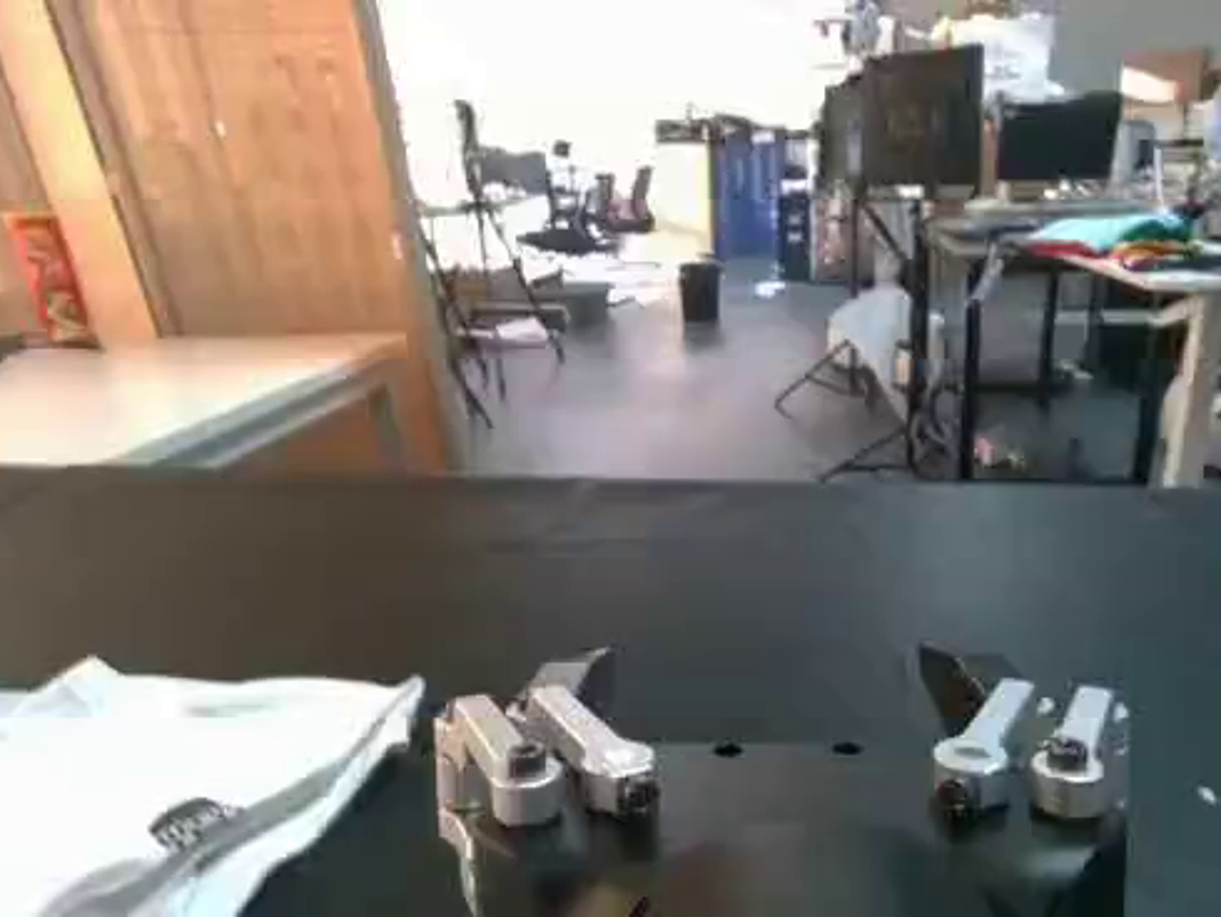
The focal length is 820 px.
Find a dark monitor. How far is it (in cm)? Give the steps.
Position in the image: (1055, 135)
Edge pixels: (1060, 103), (1060, 180)
Size in pixels = 180 - 103 = 77 px
Physical size: about 36.7 cm
Depth = focal length * physical size / size in pixels = 820 * 36.7 / 77 = 390.8 cm
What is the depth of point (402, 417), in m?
1.306
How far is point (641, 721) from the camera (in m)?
0.381
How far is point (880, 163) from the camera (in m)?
2.224
